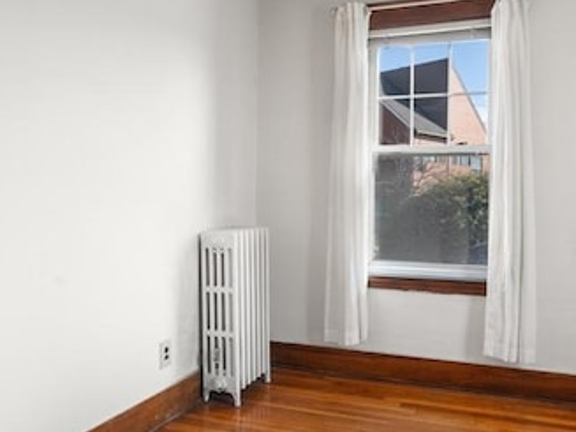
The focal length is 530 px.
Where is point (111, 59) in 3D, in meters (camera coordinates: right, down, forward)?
(-0.76, -0.68, 2.33)

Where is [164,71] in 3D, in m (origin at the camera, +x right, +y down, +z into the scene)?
(-0.61, -0.72, 2.68)

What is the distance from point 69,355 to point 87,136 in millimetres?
879

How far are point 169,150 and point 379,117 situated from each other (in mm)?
1359

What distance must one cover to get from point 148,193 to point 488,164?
6.37 ft

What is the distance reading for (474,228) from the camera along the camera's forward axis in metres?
3.16

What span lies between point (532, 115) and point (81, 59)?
7.62ft

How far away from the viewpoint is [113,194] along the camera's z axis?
236 centimetres

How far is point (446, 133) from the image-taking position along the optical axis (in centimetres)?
320

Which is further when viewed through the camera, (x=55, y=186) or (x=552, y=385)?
(x=552, y=385)

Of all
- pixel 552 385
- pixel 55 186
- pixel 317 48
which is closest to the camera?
pixel 55 186

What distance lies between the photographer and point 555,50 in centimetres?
288

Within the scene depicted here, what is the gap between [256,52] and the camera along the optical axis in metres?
3.56

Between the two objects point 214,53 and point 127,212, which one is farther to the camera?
point 214,53

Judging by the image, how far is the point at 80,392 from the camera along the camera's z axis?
2.19 m

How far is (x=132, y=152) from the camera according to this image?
8.12 feet

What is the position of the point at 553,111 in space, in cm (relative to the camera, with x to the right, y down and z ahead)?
(148, -58, 289)

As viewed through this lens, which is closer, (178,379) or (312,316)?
(178,379)

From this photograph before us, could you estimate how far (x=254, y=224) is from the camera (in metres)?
3.58

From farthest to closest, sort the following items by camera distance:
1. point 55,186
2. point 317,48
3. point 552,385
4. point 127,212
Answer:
point 317,48 → point 552,385 → point 127,212 → point 55,186

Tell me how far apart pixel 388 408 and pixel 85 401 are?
153 centimetres

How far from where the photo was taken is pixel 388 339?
3266 millimetres

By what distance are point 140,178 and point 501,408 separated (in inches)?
87.6
